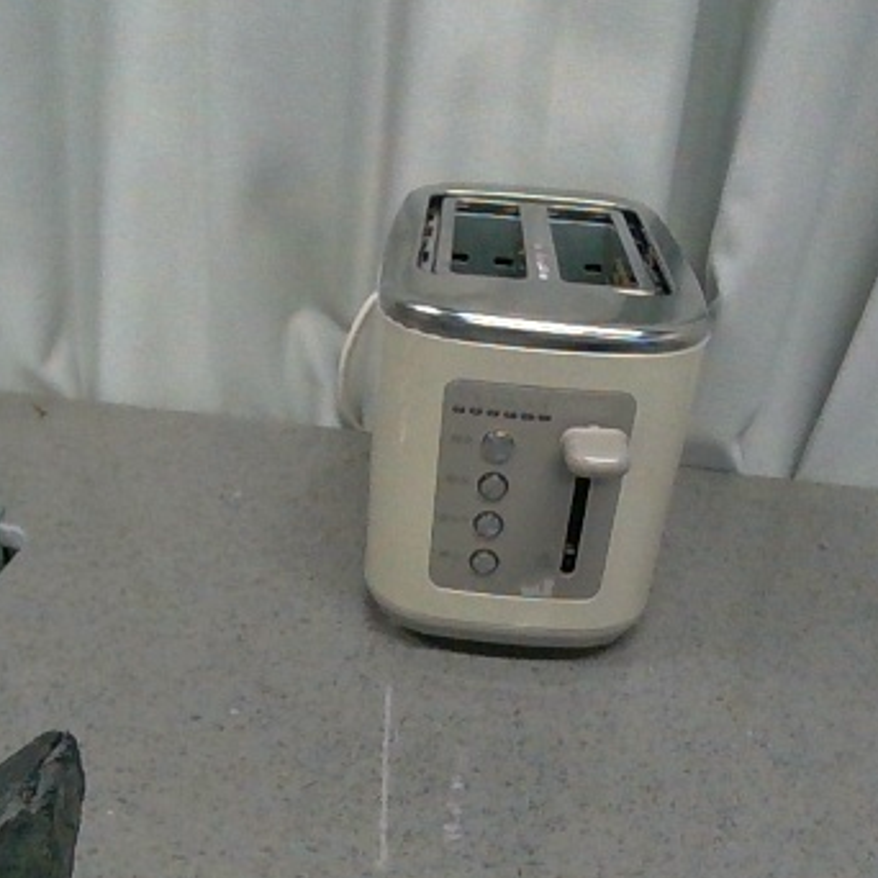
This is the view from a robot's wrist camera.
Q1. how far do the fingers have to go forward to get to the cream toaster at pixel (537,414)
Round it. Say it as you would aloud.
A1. thirty-five centimetres

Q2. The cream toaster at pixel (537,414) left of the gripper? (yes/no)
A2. no

